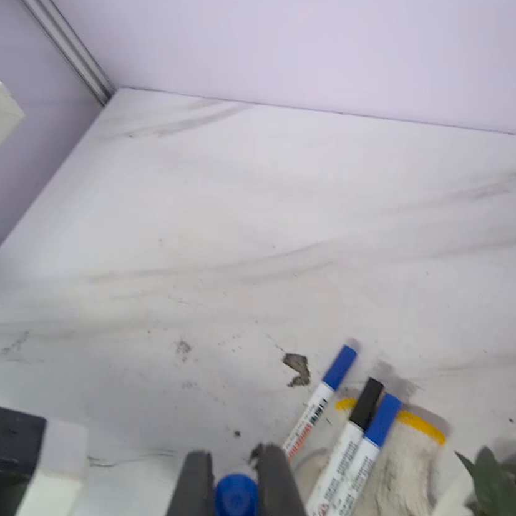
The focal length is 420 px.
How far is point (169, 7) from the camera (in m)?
0.523
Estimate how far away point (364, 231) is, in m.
0.405
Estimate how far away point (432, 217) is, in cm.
38.4
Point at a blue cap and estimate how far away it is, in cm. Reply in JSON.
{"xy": [390, 405], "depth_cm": 30.5}
